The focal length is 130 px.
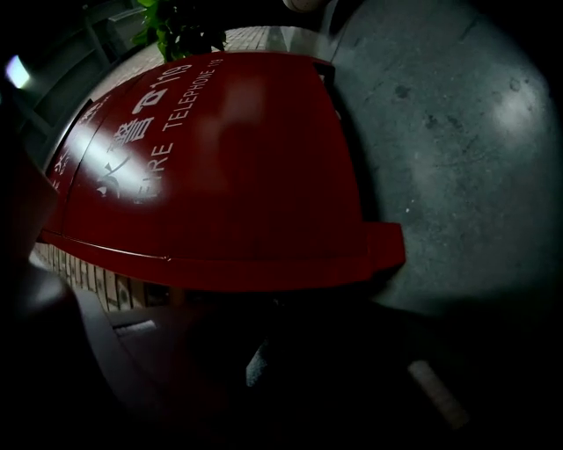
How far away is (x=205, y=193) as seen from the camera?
5.3 cm

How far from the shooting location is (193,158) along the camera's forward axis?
55mm

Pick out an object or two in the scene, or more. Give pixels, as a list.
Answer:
- red box [220, 167]
